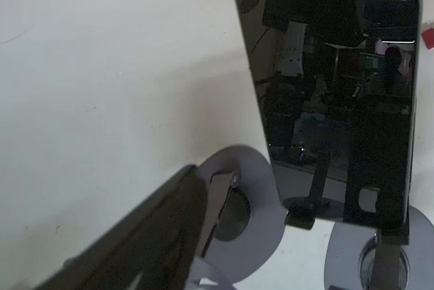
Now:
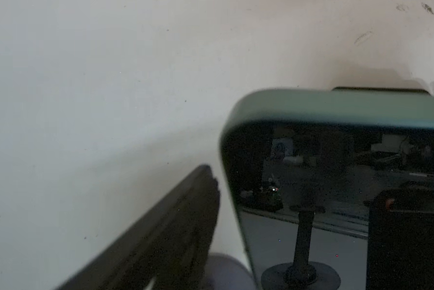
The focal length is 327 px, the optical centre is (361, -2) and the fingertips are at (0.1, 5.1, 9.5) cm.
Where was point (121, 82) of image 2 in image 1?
[178, 18]
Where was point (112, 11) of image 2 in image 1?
out of view
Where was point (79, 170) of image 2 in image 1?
[147, 80]
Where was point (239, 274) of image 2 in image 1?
[261, 162]
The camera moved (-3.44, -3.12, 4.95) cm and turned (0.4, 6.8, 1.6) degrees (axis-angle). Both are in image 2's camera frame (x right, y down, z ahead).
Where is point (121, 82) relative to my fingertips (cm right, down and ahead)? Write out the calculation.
Match in image 1: (178, 18)
Lens distortion: small, but non-square pixels can throw off triangulation
Estimated depth ≈ 23.1 cm
Right of the camera ≈ -17.1 cm
Down from the camera ≈ 5.6 cm
Offset = (right, down, depth) - fingertips = (-17.1, 5.6, 23.1) - (0.1, 5.1, 9.5) = (-17.2, 0.5, 13.6) cm
Between the fingers? no
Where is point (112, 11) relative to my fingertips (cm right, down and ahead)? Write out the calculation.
Match in image 1: out of view, so can't triangulate
Estimated depth ≈ 24.5 cm
Right of the camera = (x - centre x) × depth / focal length = (112 - 361) × 24.5 / 327 = -18.7 cm
Down from the camera = (y - centre y) × depth / focal length = (11 - (-2)) × 24.5 / 327 = 1.0 cm
Offset = (right, down, depth) - fingertips = (-18.7, 1.0, 24.5) - (0.1, 5.1, 9.5) = (-18.8, -4.1, 15.0) cm
Between the fingers? no
